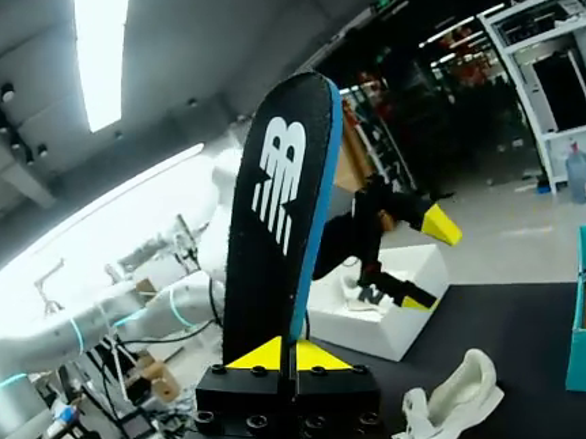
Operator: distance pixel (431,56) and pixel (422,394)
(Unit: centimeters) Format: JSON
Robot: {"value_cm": 394.2}
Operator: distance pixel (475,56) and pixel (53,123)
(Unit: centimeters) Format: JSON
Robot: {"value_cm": 516.4}
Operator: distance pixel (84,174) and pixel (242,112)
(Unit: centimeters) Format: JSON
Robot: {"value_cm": 312.3}
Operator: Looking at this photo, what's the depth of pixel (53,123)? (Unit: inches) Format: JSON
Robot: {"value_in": 98.2}
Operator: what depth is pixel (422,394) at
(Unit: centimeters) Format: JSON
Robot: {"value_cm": 33.6}
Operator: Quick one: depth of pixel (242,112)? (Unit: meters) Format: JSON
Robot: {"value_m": 5.243}
